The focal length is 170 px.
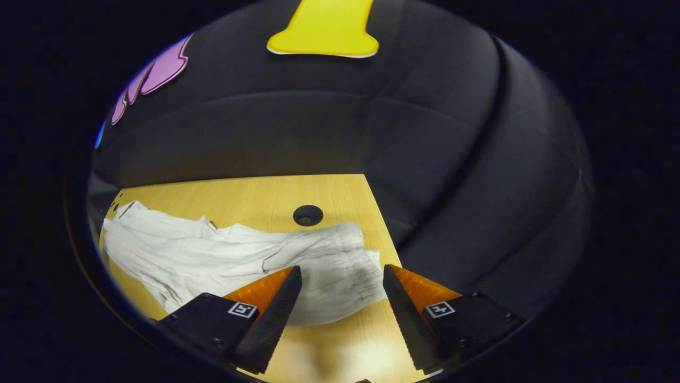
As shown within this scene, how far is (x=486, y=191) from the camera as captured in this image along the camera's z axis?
28.3 cm

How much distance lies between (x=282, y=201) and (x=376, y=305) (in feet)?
0.91

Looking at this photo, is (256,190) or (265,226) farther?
(256,190)

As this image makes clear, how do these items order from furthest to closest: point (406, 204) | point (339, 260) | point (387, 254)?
point (406, 204), point (387, 254), point (339, 260)

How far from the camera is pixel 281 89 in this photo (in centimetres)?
21.2

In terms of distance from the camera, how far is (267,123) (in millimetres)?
265

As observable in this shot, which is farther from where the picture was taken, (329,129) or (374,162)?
(374,162)

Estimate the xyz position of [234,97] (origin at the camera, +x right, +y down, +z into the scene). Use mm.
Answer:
(-180, -189, 199)

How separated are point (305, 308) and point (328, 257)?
86mm

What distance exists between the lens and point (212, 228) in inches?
9.35

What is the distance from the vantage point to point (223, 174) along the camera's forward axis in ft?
1.16

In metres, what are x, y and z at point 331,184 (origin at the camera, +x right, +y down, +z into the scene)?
(-0.022, -0.031, 0.398)

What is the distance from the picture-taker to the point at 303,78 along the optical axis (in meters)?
0.20

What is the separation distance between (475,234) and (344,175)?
39.7 centimetres

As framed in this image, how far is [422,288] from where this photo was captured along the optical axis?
3.61 inches

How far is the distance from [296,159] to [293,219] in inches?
6.10

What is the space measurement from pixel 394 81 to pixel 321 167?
0.890 ft

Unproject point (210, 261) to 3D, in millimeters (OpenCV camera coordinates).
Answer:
(-193, 110, 179)

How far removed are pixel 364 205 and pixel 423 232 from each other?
0.827ft

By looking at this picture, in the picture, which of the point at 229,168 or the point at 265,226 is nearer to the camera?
the point at 265,226

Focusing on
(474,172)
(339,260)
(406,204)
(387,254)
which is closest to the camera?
(339,260)

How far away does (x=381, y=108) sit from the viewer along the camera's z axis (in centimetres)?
26.8

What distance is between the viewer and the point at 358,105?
0.26 metres
